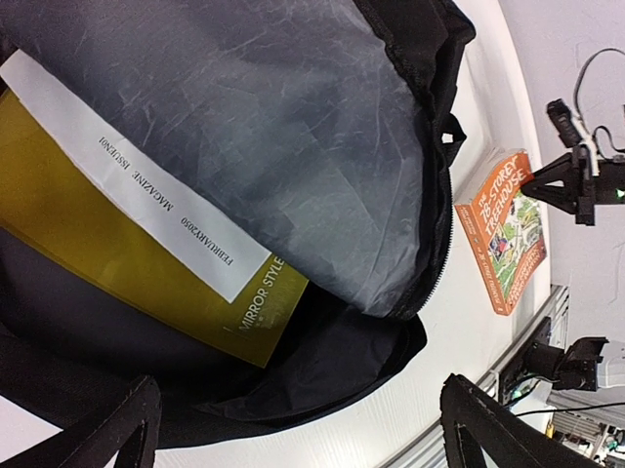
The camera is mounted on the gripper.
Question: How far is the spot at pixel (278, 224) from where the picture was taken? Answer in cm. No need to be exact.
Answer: 16 centimeters.

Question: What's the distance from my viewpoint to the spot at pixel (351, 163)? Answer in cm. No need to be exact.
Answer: 16 centimeters.

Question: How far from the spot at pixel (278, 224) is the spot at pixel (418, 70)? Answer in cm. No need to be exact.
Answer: 14 centimeters.

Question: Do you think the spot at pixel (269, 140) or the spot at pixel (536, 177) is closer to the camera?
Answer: The spot at pixel (269, 140).

